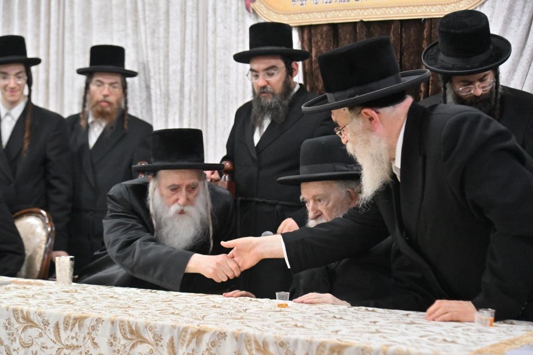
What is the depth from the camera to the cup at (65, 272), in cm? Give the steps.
Edge pixels: (64, 255), (64, 284)
True span across the line of sight ≈ 11.2 cm
Apparent span = 284 − 255 = 29 px
Focal length ≈ 980 px
Depth = focal length × true span ÷ apparent span = 980 × 11.2 ÷ 29 = 378.5 cm
